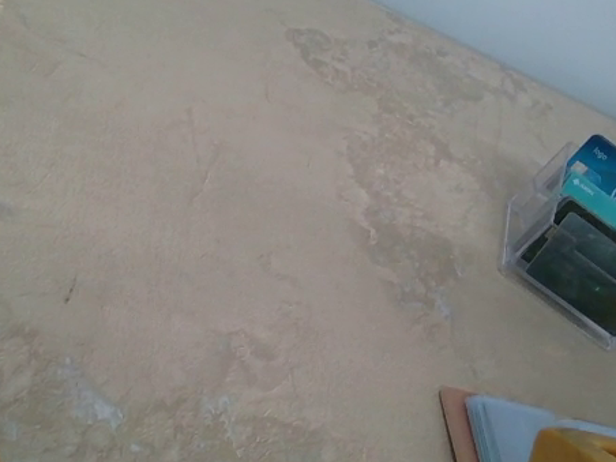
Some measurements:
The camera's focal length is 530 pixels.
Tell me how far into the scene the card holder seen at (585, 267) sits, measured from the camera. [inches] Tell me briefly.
The distance between the lens and the card holder seen at (585, 267) is 15.7 inches.
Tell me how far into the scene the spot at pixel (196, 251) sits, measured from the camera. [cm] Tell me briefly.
The depth of the spot at pixel (196, 251) is 27.1 centimetres.
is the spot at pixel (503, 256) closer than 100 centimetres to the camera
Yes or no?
yes
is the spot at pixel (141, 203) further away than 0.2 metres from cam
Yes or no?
yes
